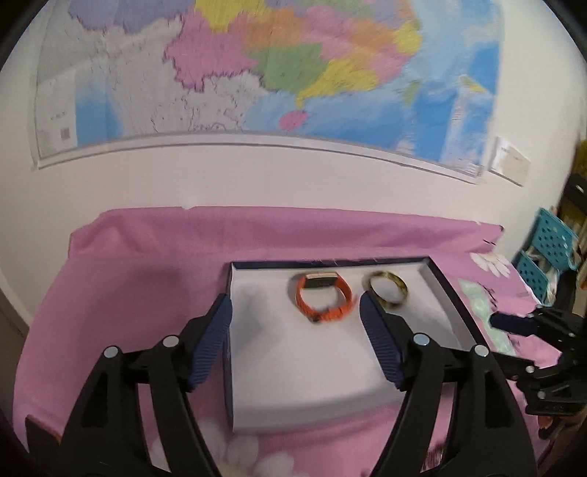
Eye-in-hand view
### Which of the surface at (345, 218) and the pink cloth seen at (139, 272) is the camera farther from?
The surface at (345, 218).

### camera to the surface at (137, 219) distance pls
29.1 centimetres.

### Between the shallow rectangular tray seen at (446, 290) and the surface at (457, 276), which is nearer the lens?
The shallow rectangular tray seen at (446, 290).

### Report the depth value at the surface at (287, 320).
23.6 centimetres.

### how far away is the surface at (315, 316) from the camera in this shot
23.1 centimetres.

